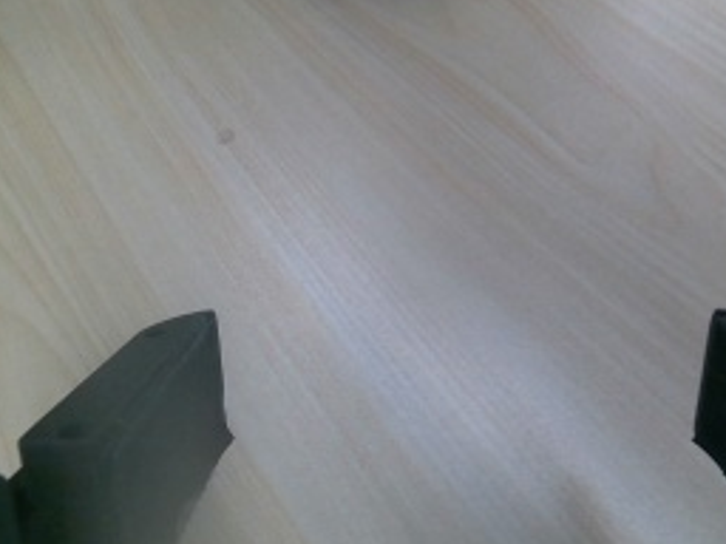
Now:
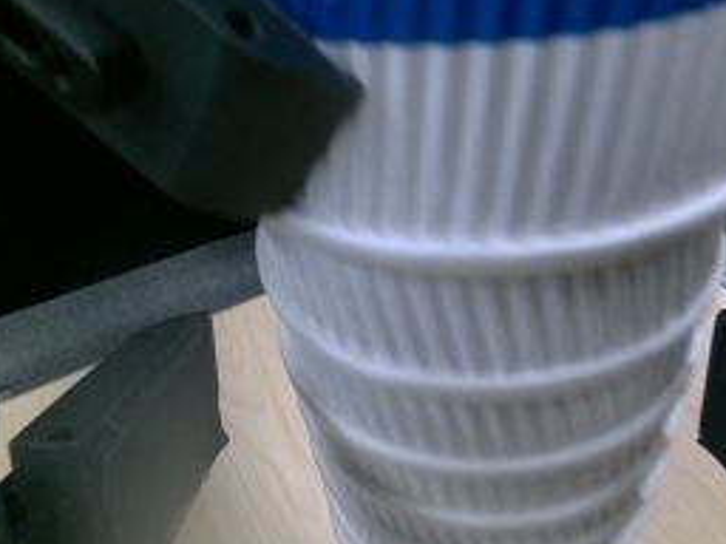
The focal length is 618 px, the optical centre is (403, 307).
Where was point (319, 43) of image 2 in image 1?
out of view
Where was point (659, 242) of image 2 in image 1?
out of view
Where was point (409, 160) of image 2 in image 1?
moved
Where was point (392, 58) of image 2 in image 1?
out of view
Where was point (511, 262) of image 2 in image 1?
out of view
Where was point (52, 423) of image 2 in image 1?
on the gripper
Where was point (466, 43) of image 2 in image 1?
out of view
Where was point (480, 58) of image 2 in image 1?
out of view
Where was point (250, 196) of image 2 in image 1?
moved
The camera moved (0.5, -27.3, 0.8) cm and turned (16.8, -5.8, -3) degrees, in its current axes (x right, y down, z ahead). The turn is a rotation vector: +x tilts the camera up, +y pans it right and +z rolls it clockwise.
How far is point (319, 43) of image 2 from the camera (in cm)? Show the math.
Match in image 1: out of view, so can't triangulate
Depth ≈ 4.9 cm
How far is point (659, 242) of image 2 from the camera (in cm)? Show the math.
Match in image 1: out of view, so can't triangulate
Depth ≈ 5.8 cm
